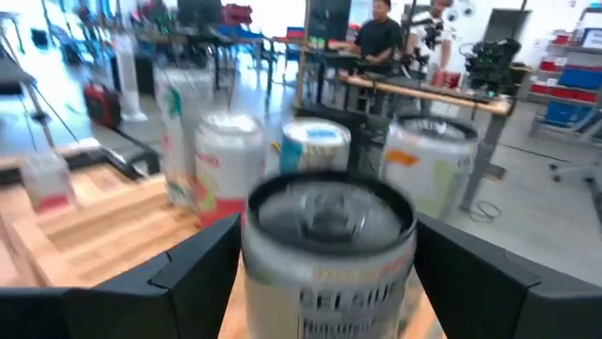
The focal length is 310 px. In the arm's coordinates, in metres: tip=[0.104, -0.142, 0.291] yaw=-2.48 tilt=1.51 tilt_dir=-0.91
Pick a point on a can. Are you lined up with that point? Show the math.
Can: at (329, 254)
Going straight down, the gripper lands at: (327, 222)
Offset right in the image ~ -0.005 m
Offset up in the image ~ -0.034 m
Image right, in the arm's axes = (cos(yaw), sin(yaw)) = (cos(-2.48), sin(-2.48)) = (-0.789, -0.614)
Image up, in the arm's axes = (-sin(yaw), cos(yaw)) = (0.614, -0.789)
Move = offset right * image right + offset up * image up = -0.005 * (-0.789, -0.614) + (-0.034) * (0.614, -0.789) = (-0.017, 0.030) m
New position = tip + move = (0.104, -0.142) + (-0.017, 0.030) = (0.087, -0.112) m
Length of the move = sqrt((-0.017)**2 + 0.030**2) = 0.034 m
Lined up (within 0.02 m)? 0.034 >= 0.02, so no
